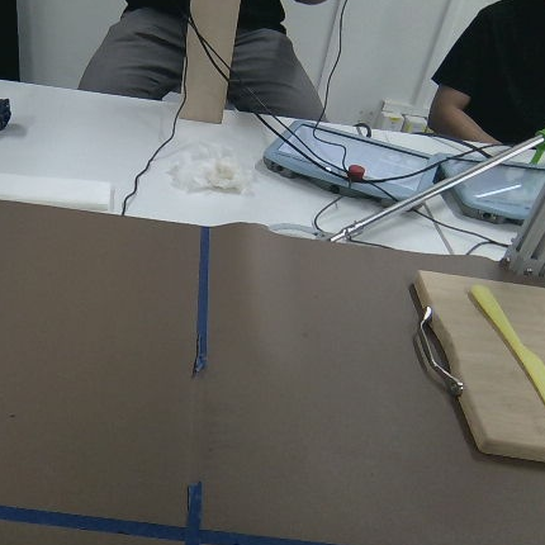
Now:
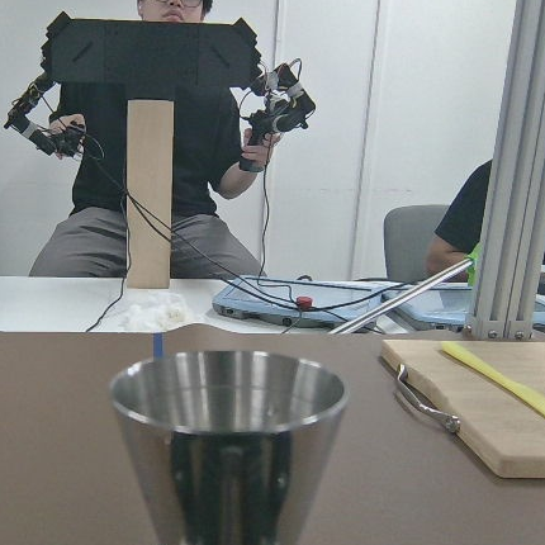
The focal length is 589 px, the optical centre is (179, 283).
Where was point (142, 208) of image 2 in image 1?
[202, 38]
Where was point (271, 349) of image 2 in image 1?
[311, 266]
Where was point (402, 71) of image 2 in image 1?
out of view
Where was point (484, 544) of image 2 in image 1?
[447, 520]
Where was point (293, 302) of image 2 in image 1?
[345, 170]
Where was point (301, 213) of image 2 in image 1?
[378, 18]
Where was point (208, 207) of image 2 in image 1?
[276, 17]
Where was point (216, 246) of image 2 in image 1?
[277, 73]
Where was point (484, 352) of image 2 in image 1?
[512, 301]
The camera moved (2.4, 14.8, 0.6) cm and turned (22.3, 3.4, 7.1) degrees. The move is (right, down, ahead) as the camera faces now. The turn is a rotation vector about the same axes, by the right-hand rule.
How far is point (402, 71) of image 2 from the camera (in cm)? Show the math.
In image 1: out of view, so can't triangulate
Depth: about 249.2 cm
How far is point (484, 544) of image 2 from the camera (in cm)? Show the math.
In image 1: (447, 520)
Lens distortion: small
Without the rotation = (447, 520) rotated by (-22.3, -3.4, -7.1) degrees = (521, 793)
Disparity in y = 793 - 544 = 249 px
Pixels from centre = 793 - 283 = 510 px
Depth = (focal length * move down - pixels from centre * move ahead) / disparity = (589 * 14.8 - 510 * 0.6) / 249 = (8717.2 - 306) / 249 = 8411.2 / 249 = 33.8 cm
